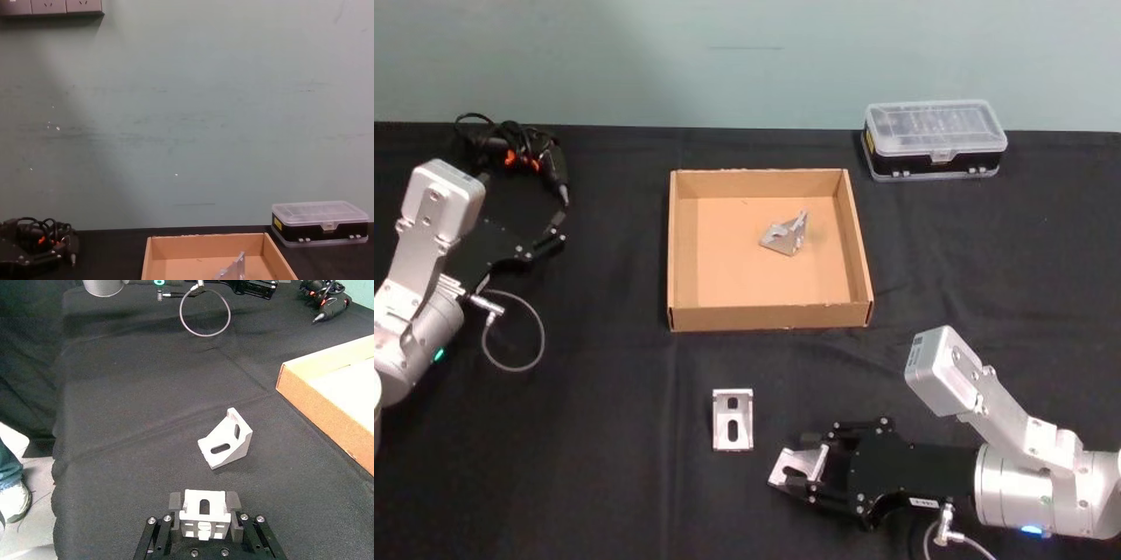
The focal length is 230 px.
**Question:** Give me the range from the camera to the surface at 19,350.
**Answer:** 83.4cm

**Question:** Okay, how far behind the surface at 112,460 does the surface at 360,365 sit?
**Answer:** 9.8cm

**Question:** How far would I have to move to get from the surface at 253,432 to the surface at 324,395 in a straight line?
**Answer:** 8.1cm

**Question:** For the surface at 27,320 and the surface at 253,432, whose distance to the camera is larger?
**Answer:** the surface at 27,320

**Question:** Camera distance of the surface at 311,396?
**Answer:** 25.2cm

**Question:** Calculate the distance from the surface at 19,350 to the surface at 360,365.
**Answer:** 101.4cm

